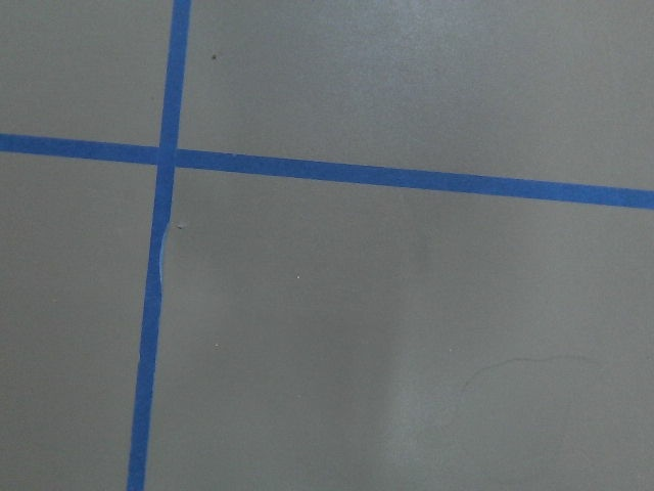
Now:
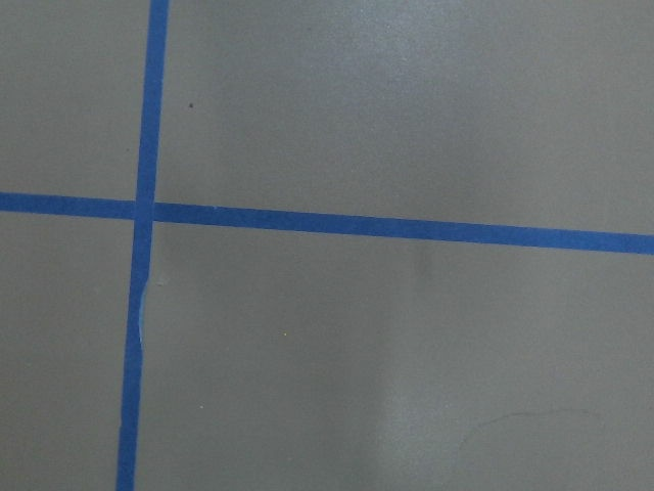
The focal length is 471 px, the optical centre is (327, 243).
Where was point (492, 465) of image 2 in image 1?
[493, 409]
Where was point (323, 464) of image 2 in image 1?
[331, 403]
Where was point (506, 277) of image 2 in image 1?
[511, 228]
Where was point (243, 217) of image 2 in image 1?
[261, 164]
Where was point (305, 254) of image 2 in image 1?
[318, 201]
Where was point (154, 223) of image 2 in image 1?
[176, 168]
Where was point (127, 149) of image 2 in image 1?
[152, 98]
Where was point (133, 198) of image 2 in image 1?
[156, 145]
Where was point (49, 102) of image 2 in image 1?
[80, 52]
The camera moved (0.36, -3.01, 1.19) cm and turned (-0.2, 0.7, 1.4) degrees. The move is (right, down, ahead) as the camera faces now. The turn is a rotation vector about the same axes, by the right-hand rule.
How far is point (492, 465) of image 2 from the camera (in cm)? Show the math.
Same point in image 1: (493, 409)
Lens distortion: small
Without the rotation = (493, 409) rotated by (0.2, -0.7, -1.4) degrees = (490, 402)
Parallax in y = 402 − 465 = -63 px
Pixels from centre = 402 − 243 = 159 px
Depth = (focal length × move down − pixels from centre × move ahead) ÷ parallax = (471 × (-3.01) − 159 × 1.19) ÷ (-63) = (-1417.71 − 189.21) ÷ (-63) = -1606.92 ÷ (-63) = 25.5 cm
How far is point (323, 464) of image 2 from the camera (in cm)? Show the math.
Same point in image 1: (331, 403)
Lens distortion: small
Without the rotation = (331, 403) rotated by (0.2, -0.7, -1.4) degrees = (329, 401)
Parallax in y = 401 − 464 = -63 px
Pixels from centre = 401 − 243 = 158 px
Depth = (focal length × move down − pixels from centre × move ahead) ÷ parallax = (471 × (-3.01) − 158 × 1.19) ÷ (-63) = (-1417.71 − 188.02) ÷ (-63) = -1605.73 ÷ (-63) = 25.5 cm
